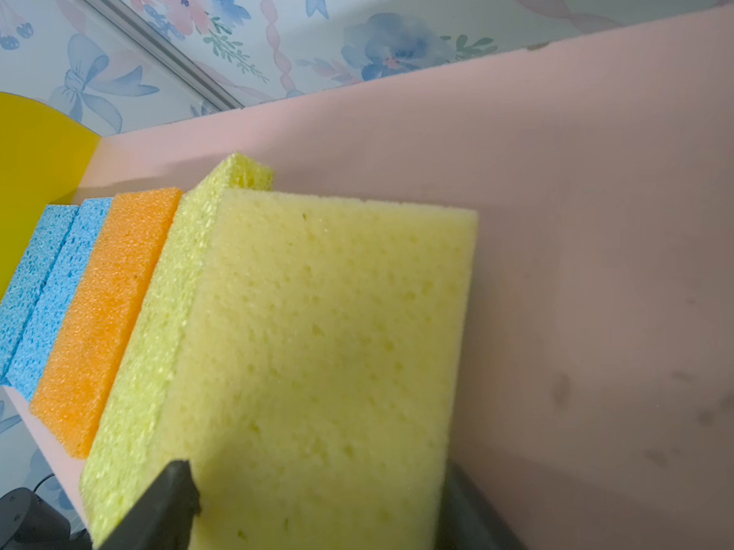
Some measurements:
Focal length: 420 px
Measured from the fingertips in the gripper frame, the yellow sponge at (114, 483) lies 2.5 inches left, 1.7 inches down and 1.2 inches forward.
